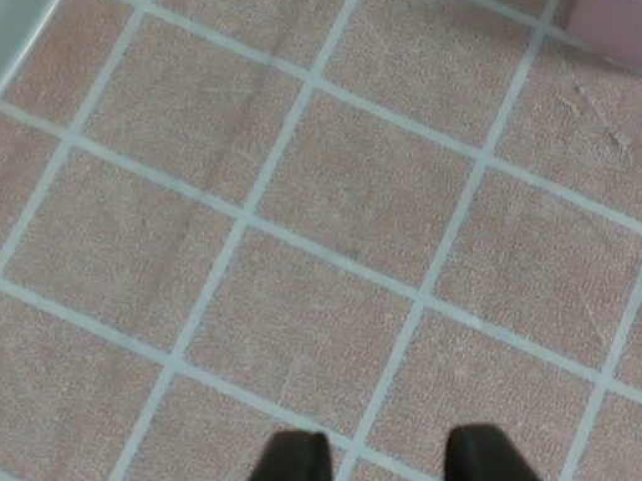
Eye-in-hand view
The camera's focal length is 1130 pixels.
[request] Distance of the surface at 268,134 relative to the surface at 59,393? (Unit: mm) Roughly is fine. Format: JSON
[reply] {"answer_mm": 83}
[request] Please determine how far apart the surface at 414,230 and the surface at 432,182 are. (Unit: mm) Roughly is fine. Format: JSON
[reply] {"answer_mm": 14}
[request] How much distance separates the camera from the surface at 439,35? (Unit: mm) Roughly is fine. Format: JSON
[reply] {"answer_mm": 299}
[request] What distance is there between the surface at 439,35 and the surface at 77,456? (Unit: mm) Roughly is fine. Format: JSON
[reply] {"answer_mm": 142}
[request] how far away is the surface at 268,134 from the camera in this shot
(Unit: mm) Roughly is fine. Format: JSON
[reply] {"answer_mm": 290}
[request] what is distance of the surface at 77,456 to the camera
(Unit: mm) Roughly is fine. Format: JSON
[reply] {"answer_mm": 271}
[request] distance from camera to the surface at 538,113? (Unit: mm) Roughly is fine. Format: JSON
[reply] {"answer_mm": 295}
